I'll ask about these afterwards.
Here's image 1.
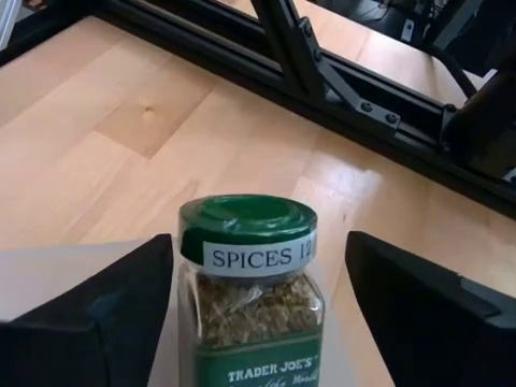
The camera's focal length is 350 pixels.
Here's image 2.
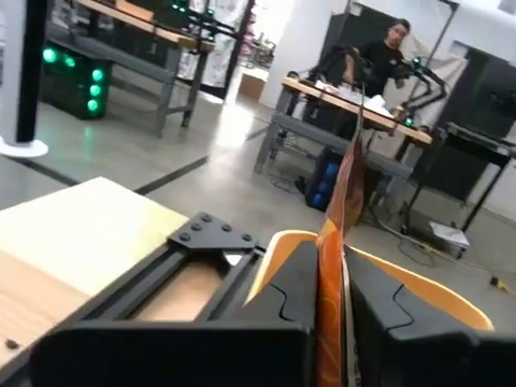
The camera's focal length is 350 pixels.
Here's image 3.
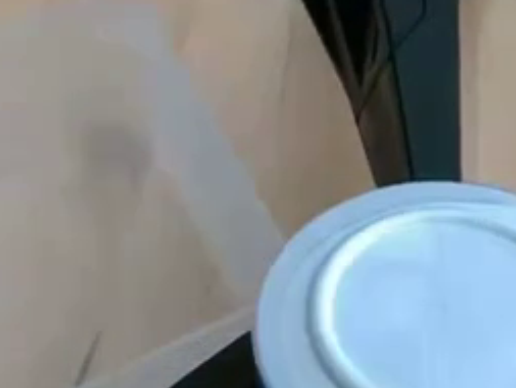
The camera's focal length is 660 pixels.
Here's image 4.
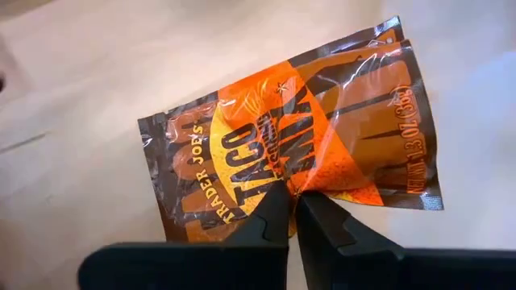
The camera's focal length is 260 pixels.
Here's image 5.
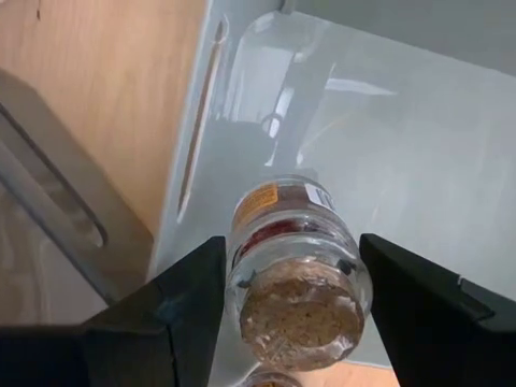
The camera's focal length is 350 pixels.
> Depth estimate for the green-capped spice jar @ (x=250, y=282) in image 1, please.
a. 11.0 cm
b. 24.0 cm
a
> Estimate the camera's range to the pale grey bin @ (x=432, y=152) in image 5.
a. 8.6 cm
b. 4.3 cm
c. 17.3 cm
c
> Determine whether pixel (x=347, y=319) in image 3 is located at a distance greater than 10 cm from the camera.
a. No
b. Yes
a
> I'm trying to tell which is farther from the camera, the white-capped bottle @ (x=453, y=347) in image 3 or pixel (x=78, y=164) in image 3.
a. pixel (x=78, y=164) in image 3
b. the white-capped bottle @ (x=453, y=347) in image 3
a
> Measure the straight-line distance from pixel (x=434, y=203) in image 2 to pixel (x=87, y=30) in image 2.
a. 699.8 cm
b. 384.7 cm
b
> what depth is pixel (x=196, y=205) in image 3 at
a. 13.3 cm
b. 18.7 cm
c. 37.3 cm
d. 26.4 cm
d
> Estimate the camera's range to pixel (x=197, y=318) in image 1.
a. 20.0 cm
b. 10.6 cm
b
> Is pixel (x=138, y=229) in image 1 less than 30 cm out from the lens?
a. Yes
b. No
a
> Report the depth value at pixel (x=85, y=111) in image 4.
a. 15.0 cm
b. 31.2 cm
a
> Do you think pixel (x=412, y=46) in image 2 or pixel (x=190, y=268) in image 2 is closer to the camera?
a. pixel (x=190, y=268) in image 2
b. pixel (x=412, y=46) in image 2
a
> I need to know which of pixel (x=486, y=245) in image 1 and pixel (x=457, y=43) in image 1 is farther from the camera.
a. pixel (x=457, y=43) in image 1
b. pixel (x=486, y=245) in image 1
a
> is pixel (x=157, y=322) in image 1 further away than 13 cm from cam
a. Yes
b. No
b
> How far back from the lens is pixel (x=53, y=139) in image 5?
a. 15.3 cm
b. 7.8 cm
a
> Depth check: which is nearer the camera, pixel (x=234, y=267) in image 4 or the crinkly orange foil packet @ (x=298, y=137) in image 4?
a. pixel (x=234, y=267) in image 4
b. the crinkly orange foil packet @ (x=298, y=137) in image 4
a
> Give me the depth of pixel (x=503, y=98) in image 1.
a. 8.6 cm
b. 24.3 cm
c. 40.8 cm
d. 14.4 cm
b
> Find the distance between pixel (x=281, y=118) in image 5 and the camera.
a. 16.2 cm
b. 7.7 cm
a
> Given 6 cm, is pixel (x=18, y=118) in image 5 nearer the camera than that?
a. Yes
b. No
b
